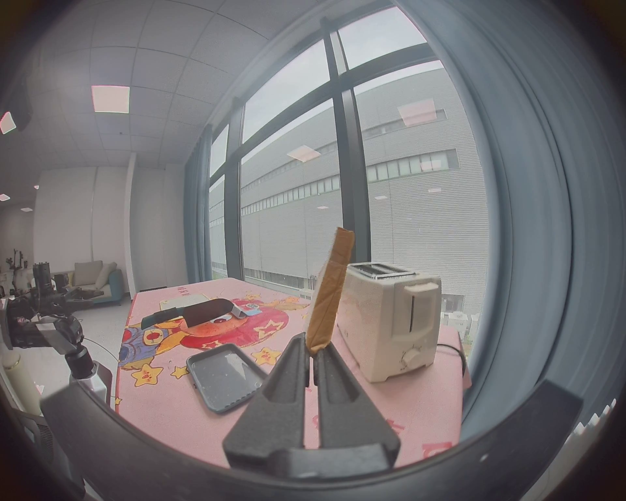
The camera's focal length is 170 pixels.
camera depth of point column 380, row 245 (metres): 0.776
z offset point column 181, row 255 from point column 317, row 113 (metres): 2.172
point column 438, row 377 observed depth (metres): 0.185
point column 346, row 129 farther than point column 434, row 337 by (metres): 0.539
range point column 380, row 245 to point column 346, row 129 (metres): 0.621
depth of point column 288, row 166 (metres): 1.150
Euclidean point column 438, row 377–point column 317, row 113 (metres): 1.352
